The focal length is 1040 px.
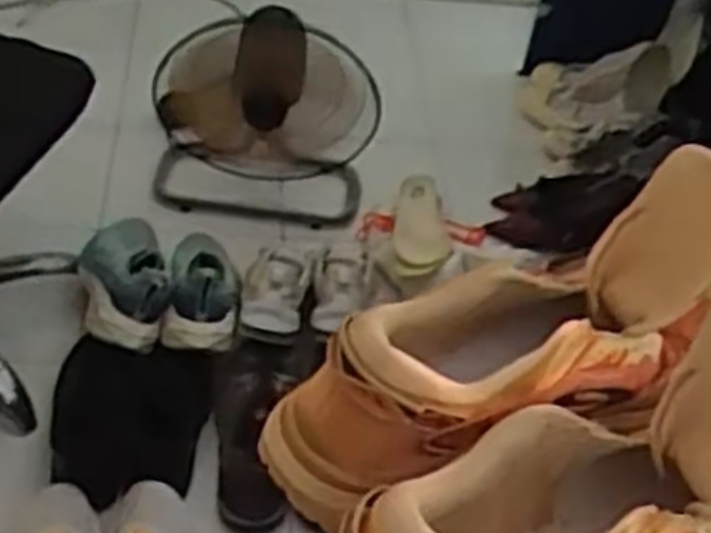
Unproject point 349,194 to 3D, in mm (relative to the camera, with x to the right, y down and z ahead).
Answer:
(-11, -122, 1769)

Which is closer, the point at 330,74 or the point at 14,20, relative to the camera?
the point at 330,74

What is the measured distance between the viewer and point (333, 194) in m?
1.746

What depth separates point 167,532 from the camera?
1168 millimetres

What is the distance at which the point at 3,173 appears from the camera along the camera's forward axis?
4.789 feet

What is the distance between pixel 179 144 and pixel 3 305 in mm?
419

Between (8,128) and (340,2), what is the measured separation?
883 millimetres

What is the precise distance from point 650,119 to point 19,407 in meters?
1.171

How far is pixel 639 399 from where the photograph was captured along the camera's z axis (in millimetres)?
596

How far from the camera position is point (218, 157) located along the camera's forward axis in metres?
1.681

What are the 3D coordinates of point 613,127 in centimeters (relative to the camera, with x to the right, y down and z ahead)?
(46.3, -25.1, 189.1)

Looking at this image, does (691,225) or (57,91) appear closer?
(691,225)

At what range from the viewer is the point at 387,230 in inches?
65.31

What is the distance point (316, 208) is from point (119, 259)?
0.433 metres

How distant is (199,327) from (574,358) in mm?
845

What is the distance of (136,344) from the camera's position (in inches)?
51.88

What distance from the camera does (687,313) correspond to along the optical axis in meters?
0.597

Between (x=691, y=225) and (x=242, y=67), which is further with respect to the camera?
(x=242, y=67)

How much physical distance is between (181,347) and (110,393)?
0.156 m

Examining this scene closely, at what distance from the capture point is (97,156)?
5.915 ft

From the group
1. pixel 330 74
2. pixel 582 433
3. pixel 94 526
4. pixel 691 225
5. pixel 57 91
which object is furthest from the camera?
pixel 330 74

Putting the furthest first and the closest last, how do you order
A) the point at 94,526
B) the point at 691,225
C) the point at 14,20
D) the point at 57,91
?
1. the point at 14,20
2. the point at 57,91
3. the point at 94,526
4. the point at 691,225

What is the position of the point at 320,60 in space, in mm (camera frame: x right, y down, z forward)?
(-52, -303, 1528)
